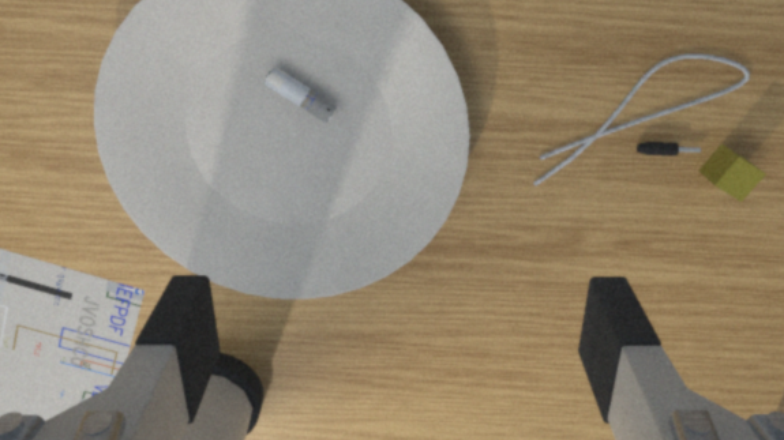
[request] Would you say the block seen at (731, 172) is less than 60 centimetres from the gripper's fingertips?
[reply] Yes.
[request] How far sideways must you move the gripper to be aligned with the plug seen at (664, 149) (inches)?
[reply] Right 7.5 inches.
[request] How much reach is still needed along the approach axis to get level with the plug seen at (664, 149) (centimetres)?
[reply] Approx. 28.0 centimetres.
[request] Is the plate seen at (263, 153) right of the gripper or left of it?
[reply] Left.
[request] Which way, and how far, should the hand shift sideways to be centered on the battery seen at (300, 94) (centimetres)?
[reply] Left 6.9 centimetres.
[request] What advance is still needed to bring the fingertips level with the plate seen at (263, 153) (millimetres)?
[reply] Approx. 284 millimetres.
